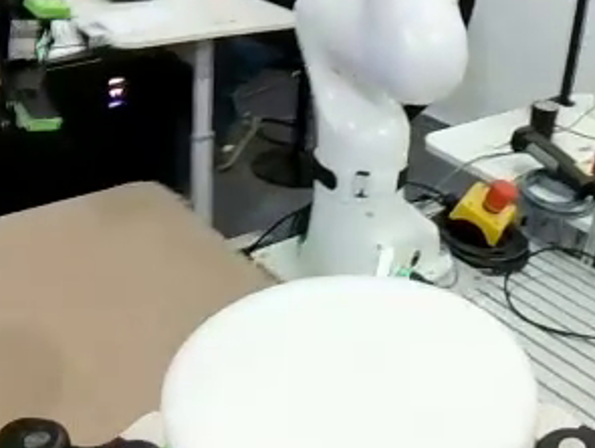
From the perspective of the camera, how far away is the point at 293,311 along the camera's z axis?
0.119m

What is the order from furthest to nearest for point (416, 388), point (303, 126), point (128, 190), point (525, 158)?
point (303, 126)
point (525, 158)
point (128, 190)
point (416, 388)

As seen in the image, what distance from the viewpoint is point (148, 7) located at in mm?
2079

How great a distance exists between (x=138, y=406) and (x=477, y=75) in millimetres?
2863

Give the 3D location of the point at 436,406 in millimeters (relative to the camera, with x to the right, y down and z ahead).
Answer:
(19, 25, 96)

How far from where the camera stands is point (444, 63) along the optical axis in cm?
72.2

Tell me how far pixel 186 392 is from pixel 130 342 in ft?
1.850

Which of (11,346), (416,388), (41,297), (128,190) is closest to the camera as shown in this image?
(416,388)

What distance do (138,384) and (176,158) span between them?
7.018 feet

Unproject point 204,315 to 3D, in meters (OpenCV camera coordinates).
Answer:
(-0.089, 0.088, 0.688)

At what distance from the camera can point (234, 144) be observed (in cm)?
283.7

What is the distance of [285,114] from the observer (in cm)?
326.9

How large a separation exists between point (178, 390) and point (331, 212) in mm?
775

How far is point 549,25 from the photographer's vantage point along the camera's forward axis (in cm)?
276.1

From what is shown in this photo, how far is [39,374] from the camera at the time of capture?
1.965 feet

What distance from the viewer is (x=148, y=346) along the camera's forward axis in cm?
64.5

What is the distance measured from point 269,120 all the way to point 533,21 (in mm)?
1239

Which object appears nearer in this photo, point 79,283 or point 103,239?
point 79,283

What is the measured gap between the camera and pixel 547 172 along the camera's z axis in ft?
3.781

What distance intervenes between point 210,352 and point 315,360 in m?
0.017

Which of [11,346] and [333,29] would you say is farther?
[333,29]

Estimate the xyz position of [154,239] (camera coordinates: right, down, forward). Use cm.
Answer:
(-15.9, 1.8, 79.8)
